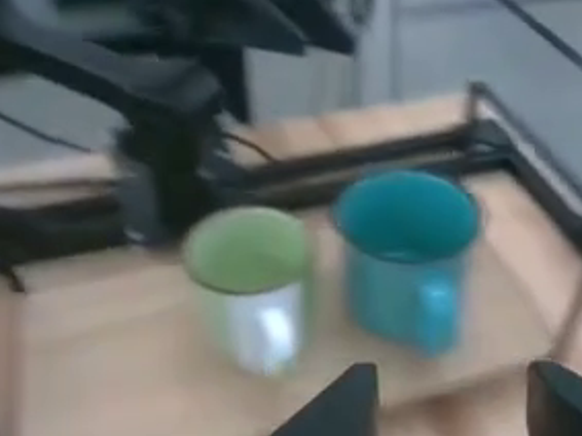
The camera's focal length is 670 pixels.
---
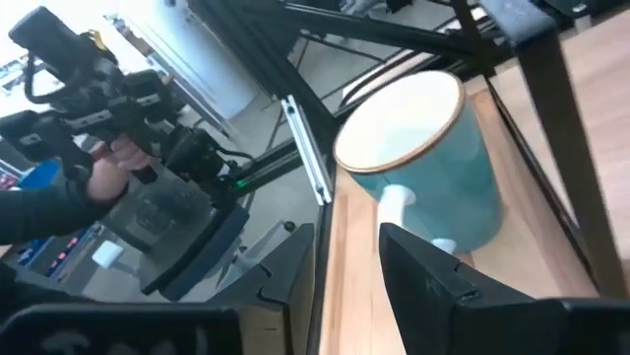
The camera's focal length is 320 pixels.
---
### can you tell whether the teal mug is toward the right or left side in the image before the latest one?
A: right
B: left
A: right

